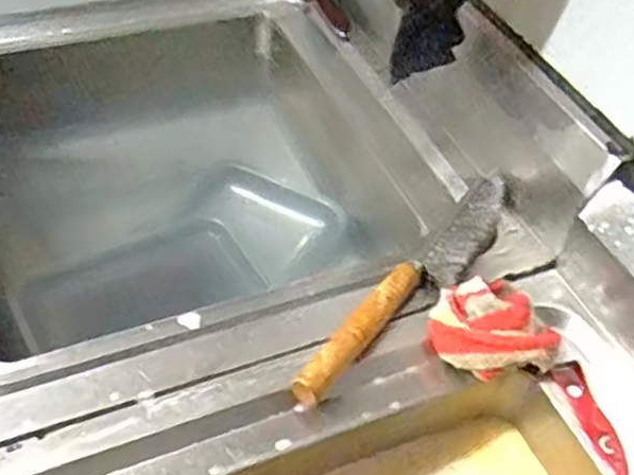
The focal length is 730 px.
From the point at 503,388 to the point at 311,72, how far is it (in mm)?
618

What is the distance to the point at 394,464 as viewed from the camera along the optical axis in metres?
0.643

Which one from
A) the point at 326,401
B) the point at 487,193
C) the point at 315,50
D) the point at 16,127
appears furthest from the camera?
the point at 315,50

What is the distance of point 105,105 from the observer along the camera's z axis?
1.038 metres

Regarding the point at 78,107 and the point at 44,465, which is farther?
the point at 78,107

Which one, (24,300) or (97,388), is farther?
(24,300)

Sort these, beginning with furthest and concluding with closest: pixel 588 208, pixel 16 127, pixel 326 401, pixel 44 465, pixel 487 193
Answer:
pixel 16 127
pixel 487 193
pixel 588 208
pixel 326 401
pixel 44 465

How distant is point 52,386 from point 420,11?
0.463 metres

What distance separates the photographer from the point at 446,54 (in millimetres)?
736

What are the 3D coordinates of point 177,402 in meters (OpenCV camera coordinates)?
(-0.106, 0.126, 0.557)

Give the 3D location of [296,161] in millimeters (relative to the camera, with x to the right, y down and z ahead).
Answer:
(-31, -115, 1115)

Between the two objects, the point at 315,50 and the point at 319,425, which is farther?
the point at 315,50

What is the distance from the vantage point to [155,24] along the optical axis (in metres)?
1.006

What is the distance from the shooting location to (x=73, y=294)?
79.3 cm

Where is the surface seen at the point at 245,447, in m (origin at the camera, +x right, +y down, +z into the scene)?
(-0.053, 0.157, 0.544)

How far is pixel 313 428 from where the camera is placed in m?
0.568

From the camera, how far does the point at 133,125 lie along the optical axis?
1.025m

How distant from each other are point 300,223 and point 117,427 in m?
0.430

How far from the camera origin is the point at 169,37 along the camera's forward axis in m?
1.026

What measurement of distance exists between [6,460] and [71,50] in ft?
1.975

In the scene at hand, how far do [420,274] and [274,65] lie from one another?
566 millimetres

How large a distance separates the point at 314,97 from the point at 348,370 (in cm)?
59.7

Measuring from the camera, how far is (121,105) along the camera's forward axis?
1.036m
